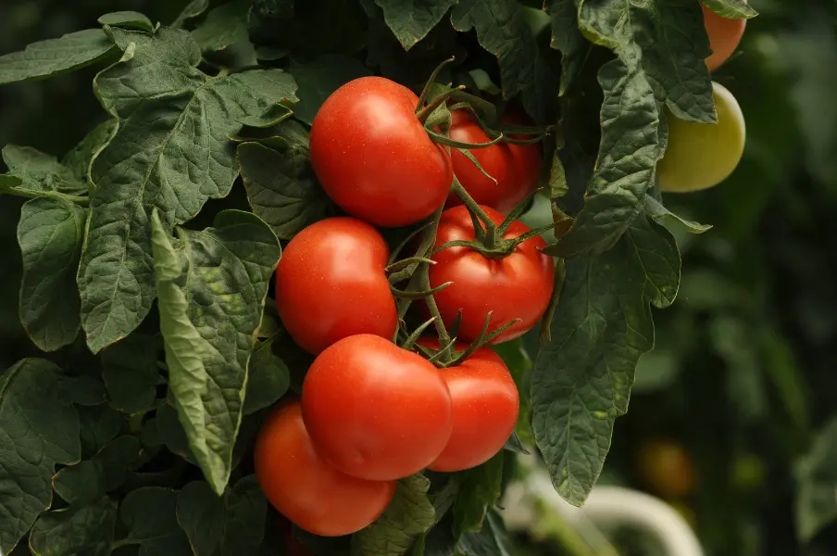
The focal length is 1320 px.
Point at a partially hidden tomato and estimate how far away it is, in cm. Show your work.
Position in the image: (379, 155)
Edge pixels: (336, 92), (421, 218)
Apparent size = sqrt((421 - 336)**2 + (218 - 92)**2) = 152 px
True size ~ 6.8 cm
Distance from the camera = focal length * true size / apparent size = 1320 * 6.8 / 152 = 59.1 cm
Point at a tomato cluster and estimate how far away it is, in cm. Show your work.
Position in the image: (362, 318)
Edge pixels: (347, 533), (455, 110)
Apparent size = sqrt((455 - 347)**2 + (533 - 110)**2) = 437 px
True size ~ 19.2 cm
Distance from the camera = focal length * true size / apparent size = 1320 * 19.2 / 437 = 58.0 cm
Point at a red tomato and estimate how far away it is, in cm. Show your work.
Position in the image: (376, 409)
Edge pixels: (311, 366), (441, 451)
Apparent size = sqrt((441 - 311)**2 + (451 - 366)**2) = 155 px
True size ~ 6.5 cm
Distance from the camera = focal length * true size / apparent size = 1320 * 6.5 / 155 = 55.4 cm
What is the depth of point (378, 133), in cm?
58.0
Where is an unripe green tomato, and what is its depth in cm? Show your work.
Position in the image: (703, 147)
Edge pixels: (668, 190), (737, 101)
Apparent size = sqrt((737 - 668)**2 + (190 - 101)**2) = 113 px
True size ~ 6.1 cm
Distance from the camera = focal length * true size / apparent size = 1320 * 6.1 / 113 = 71.3 cm
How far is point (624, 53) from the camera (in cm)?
59.7
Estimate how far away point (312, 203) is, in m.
0.614
